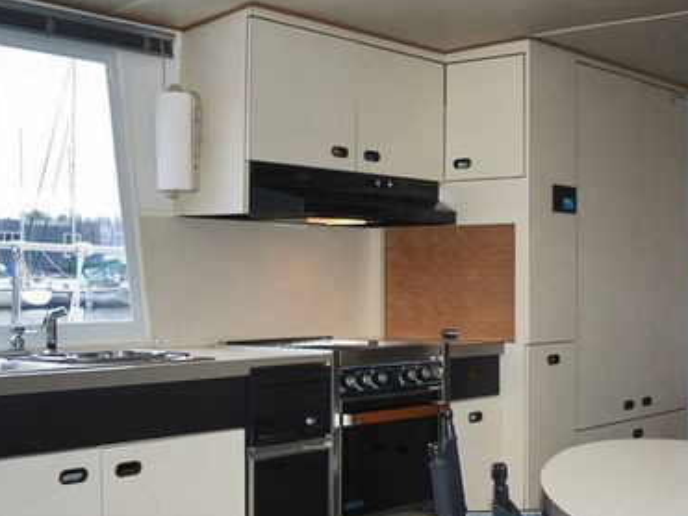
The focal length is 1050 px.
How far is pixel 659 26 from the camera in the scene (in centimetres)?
412

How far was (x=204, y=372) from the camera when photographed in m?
3.29

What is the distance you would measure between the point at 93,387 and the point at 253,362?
0.56 meters

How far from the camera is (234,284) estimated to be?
436 cm

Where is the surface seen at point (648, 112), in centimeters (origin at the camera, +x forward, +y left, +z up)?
(505, -149, 72)

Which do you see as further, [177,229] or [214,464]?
[177,229]

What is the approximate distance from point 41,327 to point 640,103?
2.91m

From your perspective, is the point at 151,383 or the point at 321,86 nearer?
the point at 151,383

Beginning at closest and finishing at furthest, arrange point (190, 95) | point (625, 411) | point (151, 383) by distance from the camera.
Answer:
point (151, 383), point (190, 95), point (625, 411)

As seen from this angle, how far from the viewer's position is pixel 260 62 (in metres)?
3.90

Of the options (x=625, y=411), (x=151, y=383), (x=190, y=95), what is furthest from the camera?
(x=625, y=411)

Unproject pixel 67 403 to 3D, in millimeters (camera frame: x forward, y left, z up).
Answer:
(2988, 739, -397)

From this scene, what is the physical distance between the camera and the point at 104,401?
307 centimetres

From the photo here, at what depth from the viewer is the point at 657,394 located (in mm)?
5023

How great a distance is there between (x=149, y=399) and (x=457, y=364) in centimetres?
138

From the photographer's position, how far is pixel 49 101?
4042 mm

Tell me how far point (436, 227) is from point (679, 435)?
1783 mm

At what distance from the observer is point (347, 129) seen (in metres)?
4.17

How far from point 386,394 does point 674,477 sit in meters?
1.90

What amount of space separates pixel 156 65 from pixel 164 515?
6.07ft

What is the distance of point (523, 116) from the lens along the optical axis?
4346 mm

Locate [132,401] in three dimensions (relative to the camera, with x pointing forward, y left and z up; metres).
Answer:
(3.13, 0.60, -0.41)

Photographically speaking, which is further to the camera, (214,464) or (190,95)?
(190,95)
